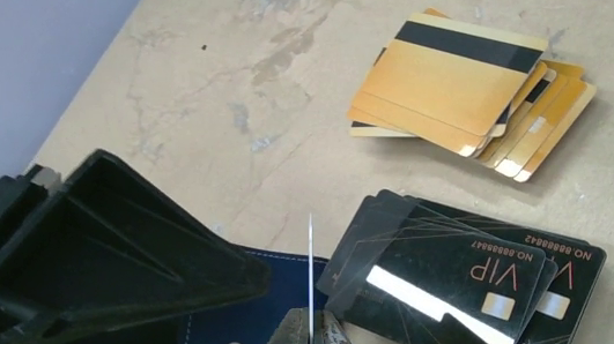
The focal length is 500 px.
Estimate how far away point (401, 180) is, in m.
0.275
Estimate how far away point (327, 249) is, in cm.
28.5
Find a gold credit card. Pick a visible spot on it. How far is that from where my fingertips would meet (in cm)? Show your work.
Where the fingertips would meet: pixel (312, 325), depth ≈ 14.8 cm
Gold credit card: pixel (451, 70), depth ≈ 25.1 cm
Forward = object depth − fingertip depth = 25.1 − 14.8 = 10.3 cm
Right of the fingertips ≈ 6.8 cm
Down from the fingertips ≈ -10.9 cm
Distance = √(forward² + right² + down²) = √(10.3² + 6.8² + (-10.9)²) = 16.5 cm
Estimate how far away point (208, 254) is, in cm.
19.1
